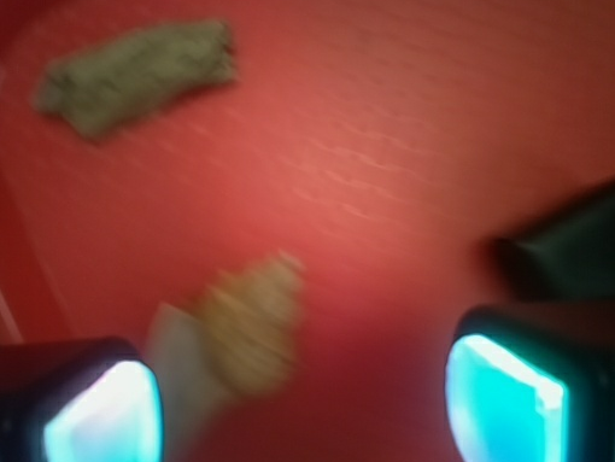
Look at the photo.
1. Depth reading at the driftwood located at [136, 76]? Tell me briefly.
The camera is 0.118 metres from the driftwood located at [136, 76].
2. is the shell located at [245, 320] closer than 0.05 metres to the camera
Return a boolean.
false
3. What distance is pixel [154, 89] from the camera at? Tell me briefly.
It's 0.120 metres away.
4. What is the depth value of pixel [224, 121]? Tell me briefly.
About 0.127 metres.
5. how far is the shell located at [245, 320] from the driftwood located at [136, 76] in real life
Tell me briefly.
Looks like 0.081 metres.
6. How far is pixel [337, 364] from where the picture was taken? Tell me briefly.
That's 0.125 metres.
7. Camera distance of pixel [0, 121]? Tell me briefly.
The camera is 0.127 metres from pixel [0, 121].
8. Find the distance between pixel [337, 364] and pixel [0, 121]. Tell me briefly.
It comes to 0.138 metres.
